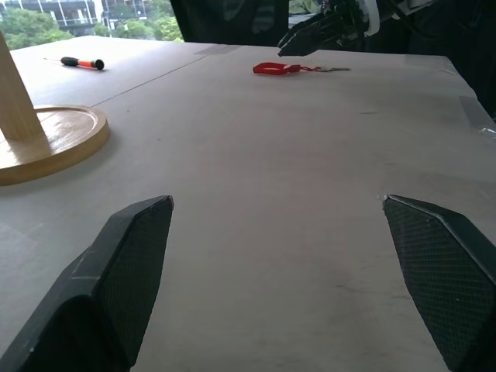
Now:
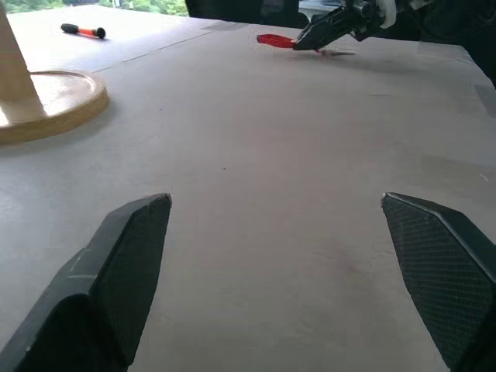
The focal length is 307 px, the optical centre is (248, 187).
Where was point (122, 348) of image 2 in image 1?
on the gripper
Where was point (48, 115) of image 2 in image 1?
[54, 150]
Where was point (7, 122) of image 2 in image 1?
[15, 161]
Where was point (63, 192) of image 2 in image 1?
[70, 227]
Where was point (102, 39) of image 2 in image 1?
[101, 70]
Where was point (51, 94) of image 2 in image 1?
[56, 130]
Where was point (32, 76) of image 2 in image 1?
[37, 113]
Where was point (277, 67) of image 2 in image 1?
[268, 90]
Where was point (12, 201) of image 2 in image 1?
[24, 238]
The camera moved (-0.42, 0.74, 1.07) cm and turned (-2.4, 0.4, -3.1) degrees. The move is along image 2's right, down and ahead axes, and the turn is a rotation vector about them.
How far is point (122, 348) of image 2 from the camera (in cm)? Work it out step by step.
Match in image 1: it moves with the camera, so can't triangulate
Depth by eye: about 6.5 cm
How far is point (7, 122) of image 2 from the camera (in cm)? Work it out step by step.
Match in image 1: (15, 161)
Lens distortion: too large to triangulate
Depth by eye: about 20.3 cm
